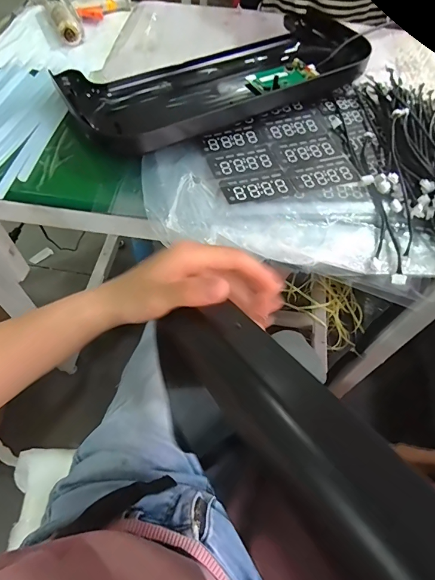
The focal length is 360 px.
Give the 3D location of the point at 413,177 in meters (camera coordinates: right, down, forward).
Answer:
(0.249, -0.142, 0.457)

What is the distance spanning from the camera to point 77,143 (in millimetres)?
518

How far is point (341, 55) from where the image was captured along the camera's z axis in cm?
58.1

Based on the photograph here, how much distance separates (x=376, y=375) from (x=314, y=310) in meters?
0.35

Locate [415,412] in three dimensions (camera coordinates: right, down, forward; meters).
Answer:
(0.607, 0.374, 1.103)

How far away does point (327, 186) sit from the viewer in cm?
47.0

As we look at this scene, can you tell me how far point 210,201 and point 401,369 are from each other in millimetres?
1043

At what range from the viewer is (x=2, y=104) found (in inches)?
21.13

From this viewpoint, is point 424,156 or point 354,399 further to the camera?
point 354,399

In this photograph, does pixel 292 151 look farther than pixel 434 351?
No

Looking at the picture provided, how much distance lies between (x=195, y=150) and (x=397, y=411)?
1.08 meters

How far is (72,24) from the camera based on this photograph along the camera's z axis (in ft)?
2.09

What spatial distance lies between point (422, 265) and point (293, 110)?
30.4 centimetres

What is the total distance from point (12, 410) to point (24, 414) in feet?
0.12

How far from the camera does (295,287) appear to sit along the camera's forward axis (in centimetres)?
130.9

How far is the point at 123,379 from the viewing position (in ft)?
1.78

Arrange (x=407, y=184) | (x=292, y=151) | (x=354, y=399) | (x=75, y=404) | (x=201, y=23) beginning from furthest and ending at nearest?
(x=354, y=399) > (x=75, y=404) > (x=201, y=23) > (x=292, y=151) > (x=407, y=184)

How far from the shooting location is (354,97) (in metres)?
0.56

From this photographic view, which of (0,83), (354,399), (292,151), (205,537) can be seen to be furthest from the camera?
(354,399)

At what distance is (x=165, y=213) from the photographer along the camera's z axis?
429mm

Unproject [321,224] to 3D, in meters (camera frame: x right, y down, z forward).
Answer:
(0.127, -0.079, 0.437)

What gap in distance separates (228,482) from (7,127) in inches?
21.56

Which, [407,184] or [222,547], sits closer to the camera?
[222,547]
